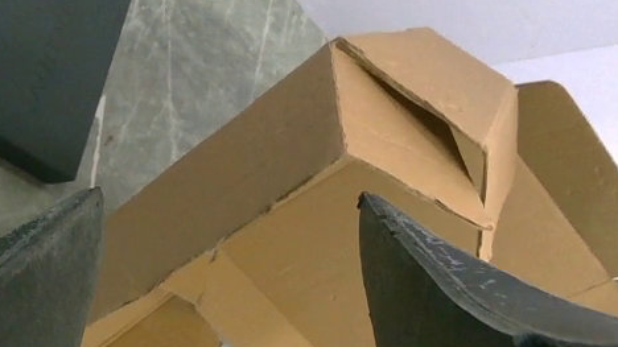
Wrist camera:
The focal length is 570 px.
- the black box at x=11, y=91 lateral position vs fingertips: 5.3 inches to the left
- camera range to the black box at x=11, y=91: 13.0 inches
